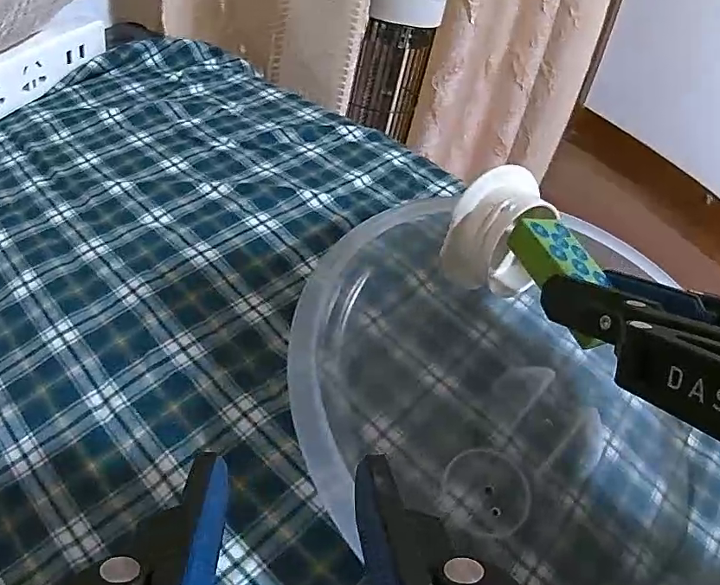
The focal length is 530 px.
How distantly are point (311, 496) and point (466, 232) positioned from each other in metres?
0.128

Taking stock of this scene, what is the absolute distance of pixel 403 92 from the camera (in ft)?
2.083

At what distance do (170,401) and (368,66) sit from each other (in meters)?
0.501

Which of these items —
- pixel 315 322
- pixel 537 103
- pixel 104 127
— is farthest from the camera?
pixel 537 103

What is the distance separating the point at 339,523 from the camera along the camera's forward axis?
5.50 inches

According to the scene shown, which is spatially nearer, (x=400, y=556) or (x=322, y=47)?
(x=400, y=556)

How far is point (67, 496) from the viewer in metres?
0.152

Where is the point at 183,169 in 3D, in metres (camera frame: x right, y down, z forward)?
(-0.101, -0.073, 0.293)

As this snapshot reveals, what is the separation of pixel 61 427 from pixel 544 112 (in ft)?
4.473

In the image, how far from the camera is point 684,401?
11.6 centimetres

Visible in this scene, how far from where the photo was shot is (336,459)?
0.152 metres

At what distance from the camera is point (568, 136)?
93.83 inches

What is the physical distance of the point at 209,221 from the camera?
0.259 m

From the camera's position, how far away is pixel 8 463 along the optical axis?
153 millimetres

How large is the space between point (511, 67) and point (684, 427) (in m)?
1.038

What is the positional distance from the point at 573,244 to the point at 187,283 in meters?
0.172

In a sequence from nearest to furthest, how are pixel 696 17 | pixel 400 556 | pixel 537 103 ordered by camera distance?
1. pixel 400 556
2. pixel 537 103
3. pixel 696 17

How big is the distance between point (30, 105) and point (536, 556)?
0.421 metres

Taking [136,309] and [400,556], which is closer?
[400,556]

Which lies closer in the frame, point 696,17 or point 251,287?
point 251,287

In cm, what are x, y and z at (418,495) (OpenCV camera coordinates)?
(2.3, 7.3, 18.3)

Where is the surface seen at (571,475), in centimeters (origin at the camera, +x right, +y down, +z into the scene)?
(9.0, 7.4, 20.1)

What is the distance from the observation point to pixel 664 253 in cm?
187.4
